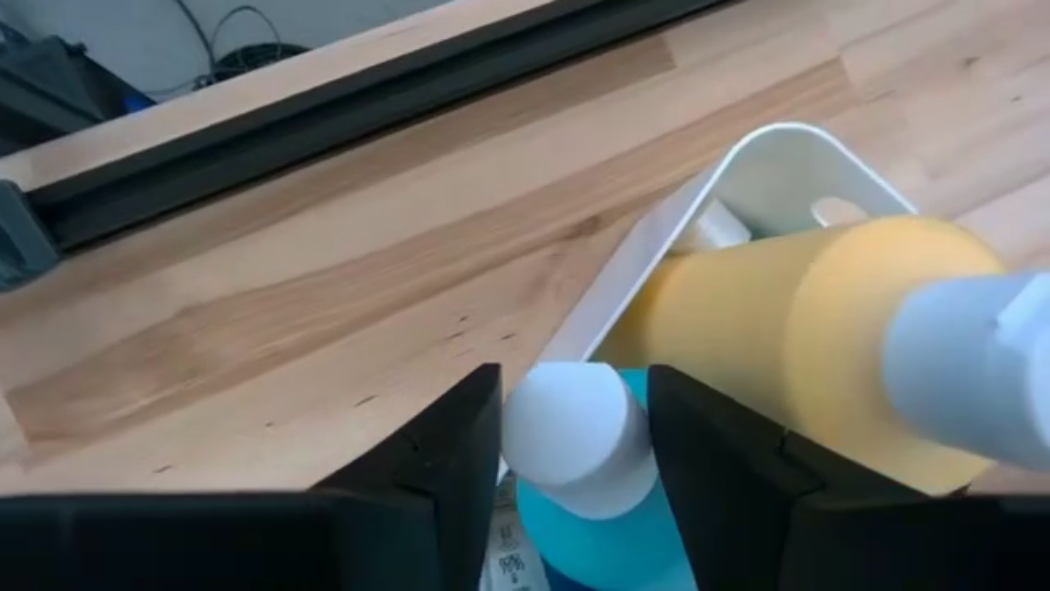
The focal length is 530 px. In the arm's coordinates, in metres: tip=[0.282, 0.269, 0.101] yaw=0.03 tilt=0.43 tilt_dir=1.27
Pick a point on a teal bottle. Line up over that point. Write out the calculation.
Teal bottle: pixel (584, 509)
Going straight down, the gripper lands at: (578, 392)
Offset right in the image ~ -0.001 m
Offset up in the image ~ -0.022 m
Image right, in the arm's axes = (cos(yaw), sin(yaw)) = (cos(0.03), sin(0.03)) = (1.000, 0.030)
Image up, in the arm's axes = (-sin(yaw), cos(yaw)) = (-0.030, 1.000)
Move = offset right * image right + offset up * image up = -0.001 * (1.000, 0.030) + (-0.022) * (-0.030, 1.000) = (0.000, -0.022) m
Target = tip + move = (0.282, 0.269) + (0.000, -0.022) = (0.282, 0.247) m
Length of the move = sqrt(0.000**2 + (-0.022)**2) = 0.022 m
Lined up to begin with (within 0.02 m)? 0.022 >= 0.02, so no
